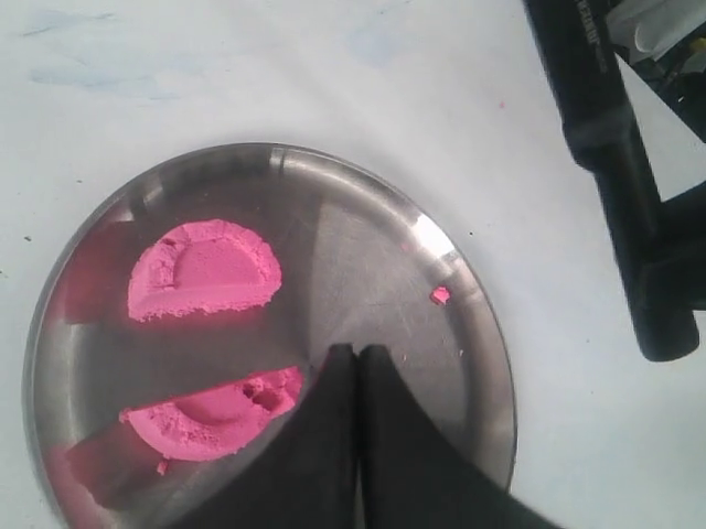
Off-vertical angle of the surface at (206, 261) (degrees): 87°
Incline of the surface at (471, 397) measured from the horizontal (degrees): 21°
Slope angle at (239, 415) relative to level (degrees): 29°
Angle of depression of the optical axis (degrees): 53°
